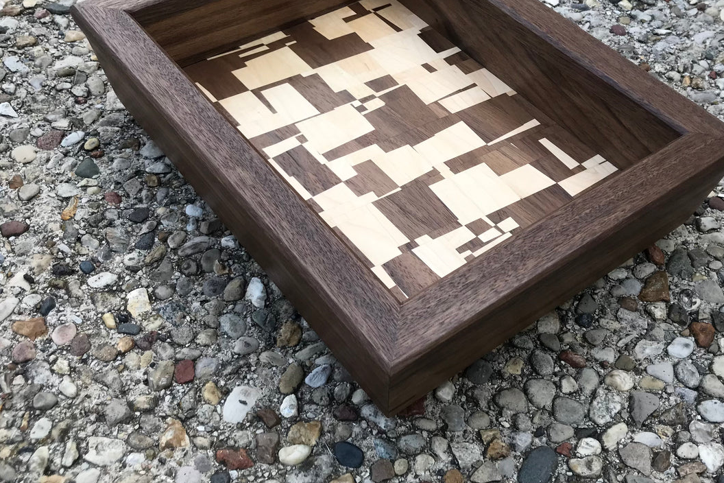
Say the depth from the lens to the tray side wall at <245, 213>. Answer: 61.1 cm or so.
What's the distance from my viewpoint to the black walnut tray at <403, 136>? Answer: 71.6 cm from the camera.
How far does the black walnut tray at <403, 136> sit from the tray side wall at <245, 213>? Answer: The distance is about 13.7 cm.
